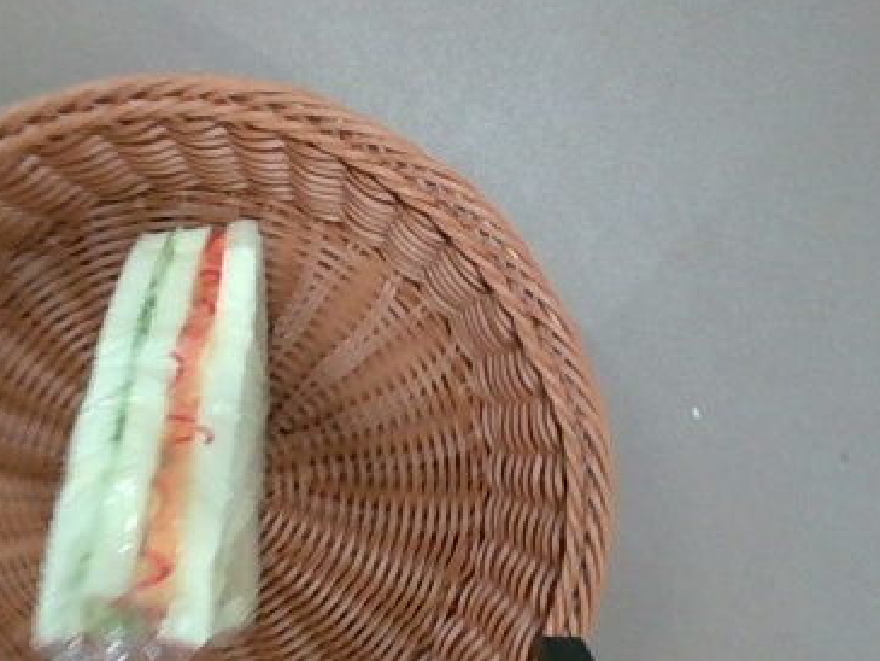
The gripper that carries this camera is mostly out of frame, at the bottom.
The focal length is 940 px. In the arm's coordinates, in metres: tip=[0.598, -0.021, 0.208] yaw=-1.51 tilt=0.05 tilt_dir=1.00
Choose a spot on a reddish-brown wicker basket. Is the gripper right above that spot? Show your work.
Reddish-brown wicker basket: pixel (435, 531)
Spot straight below the gripper: (321, 418)
Gap right in the image ≈ 0.043 m
Gap up in the image ≈ -0.046 m
Image right, in the arm's axes = (cos(yaw), sin(yaw)) = (cos(-1.51), sin(-1.51)) = (0.061, -0.998)
Image up, in the arm's axes = (-sin(yaw), cos(yaw)) = (0.998, 0.061)
Move = gap right × image right + gap up × image up = 0.043 × (0.061, -0.998) + (-0.046) × (0.998, 0.061) = (-0.043, -0.046) m
Target = tip + move = (0.598, -0.021) + (-0.043, -0.046) = (0.555, -0.067) m
Distance to move = √((-0.043)² + (-0.046)²) = 0.063 m
Lined up (within 0.02 m)? 0.063 ≥ 0.02, so no
